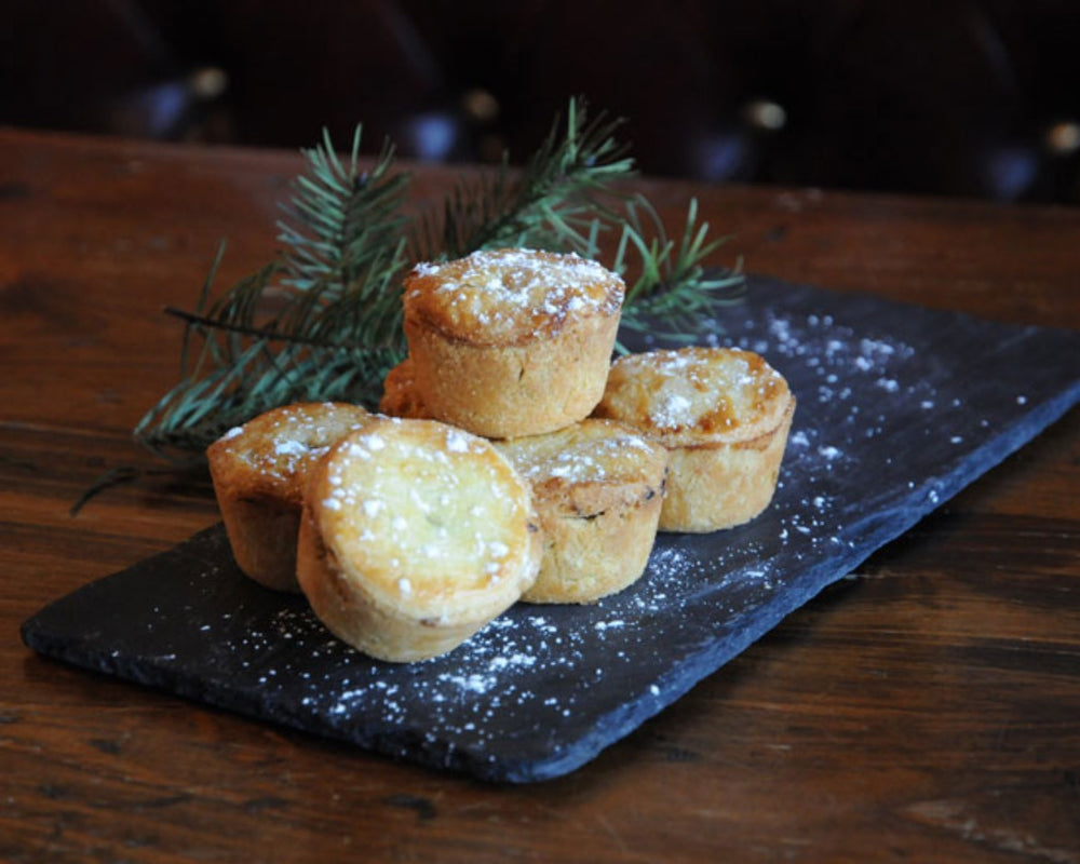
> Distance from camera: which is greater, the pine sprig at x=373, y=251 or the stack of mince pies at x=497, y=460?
the pine sprig
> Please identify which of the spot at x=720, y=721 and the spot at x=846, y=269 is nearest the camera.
the spot at x=720, y=721
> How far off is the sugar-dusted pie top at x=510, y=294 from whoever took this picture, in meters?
0.632 m
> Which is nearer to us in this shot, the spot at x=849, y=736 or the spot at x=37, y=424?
the spot at x=849, y=736
